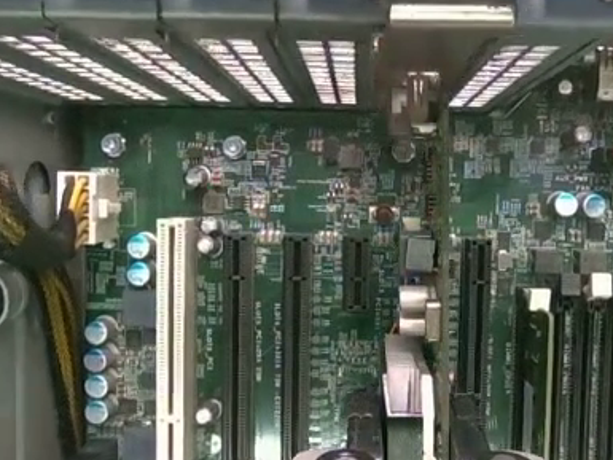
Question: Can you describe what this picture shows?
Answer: It shows the inside of a computer case, with a circuit board, expansion slots, capacitors and a bundle of cables on the left.

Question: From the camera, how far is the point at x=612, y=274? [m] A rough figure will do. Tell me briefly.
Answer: About 0.21 meters from the camera.

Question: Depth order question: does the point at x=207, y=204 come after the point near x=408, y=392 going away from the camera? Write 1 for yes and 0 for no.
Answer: 1

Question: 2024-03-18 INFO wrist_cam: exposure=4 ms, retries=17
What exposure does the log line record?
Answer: 4 ms

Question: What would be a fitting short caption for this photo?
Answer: Inside a computer case

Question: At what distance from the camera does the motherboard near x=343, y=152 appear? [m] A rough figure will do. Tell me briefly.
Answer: 0.22 meters, roughly.

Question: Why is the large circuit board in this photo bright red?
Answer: It isn't red; the circuit board is green.

